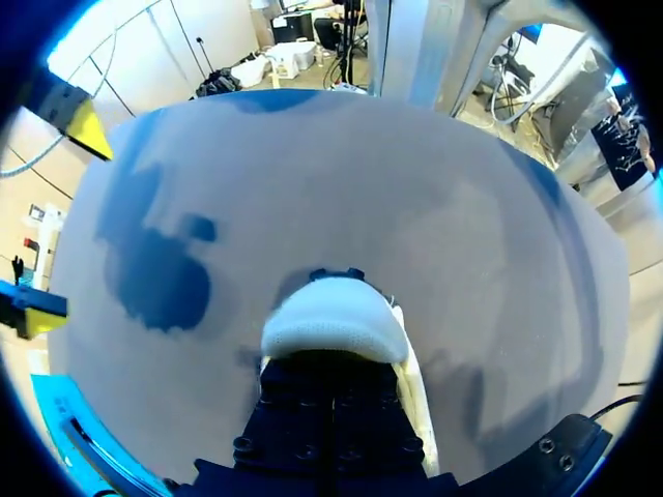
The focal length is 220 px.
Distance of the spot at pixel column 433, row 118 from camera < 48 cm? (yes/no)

Yes.

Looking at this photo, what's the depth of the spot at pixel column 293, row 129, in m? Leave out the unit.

0.233

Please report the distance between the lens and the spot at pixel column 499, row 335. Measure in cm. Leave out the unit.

15.4

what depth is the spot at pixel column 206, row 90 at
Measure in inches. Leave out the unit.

52.5

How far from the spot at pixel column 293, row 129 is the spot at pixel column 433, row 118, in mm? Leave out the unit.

189

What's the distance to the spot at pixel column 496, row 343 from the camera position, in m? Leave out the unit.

0.152

